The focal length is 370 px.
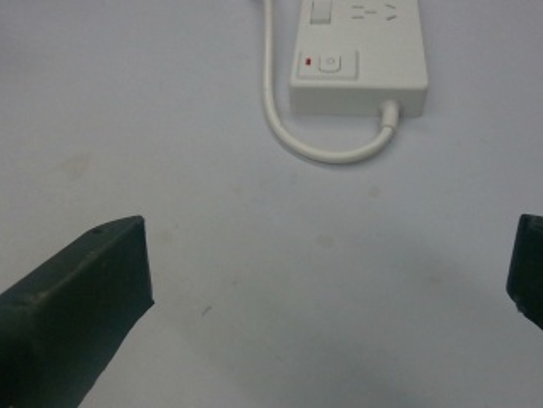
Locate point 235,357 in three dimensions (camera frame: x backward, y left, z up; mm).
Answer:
(-172, 17, -71)

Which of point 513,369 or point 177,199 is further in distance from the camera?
point 177,199

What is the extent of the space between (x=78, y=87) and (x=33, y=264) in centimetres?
14.4

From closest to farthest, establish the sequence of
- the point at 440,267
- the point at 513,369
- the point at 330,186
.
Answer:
1. the point at 513,369
2. the point at 440,267
3. the point at 330,186

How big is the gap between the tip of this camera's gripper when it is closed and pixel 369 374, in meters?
0.09

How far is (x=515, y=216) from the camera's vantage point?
0.19 meters

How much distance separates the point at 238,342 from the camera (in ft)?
0.58

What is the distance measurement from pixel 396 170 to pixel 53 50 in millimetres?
295

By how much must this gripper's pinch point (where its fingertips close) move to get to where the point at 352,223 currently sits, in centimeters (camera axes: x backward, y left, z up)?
(-8.9, -2.9, -0.4)

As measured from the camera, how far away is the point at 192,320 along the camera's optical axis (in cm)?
18.4

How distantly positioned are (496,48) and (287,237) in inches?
8.42

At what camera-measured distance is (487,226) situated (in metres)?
0.19

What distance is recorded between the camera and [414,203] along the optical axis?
0.20 m

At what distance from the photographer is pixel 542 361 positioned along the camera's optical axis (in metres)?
0.15

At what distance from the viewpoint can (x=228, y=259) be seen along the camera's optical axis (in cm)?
19.8

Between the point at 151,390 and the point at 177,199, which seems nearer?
the point at 151,390

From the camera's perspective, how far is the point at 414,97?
222 millimetres

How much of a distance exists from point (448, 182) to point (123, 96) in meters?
0.23

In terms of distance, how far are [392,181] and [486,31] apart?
0.16 metres

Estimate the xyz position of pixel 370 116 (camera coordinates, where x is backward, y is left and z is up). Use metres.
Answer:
(-0.238, -0.065, 0.057)

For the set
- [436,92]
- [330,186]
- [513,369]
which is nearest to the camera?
[513,369]

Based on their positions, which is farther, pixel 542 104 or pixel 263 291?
pixel 542 104

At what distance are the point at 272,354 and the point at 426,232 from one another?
0.10 m

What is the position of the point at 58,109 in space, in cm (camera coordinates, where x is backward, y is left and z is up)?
(-27.6, 15.4, 6.9)

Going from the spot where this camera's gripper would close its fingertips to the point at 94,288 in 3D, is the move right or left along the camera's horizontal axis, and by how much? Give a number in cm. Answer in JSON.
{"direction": "left", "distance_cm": 4.9}

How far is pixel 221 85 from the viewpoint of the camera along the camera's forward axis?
271 millimetres

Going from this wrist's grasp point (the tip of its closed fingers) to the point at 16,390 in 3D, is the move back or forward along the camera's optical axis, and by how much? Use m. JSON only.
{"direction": "back", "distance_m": 0.053}
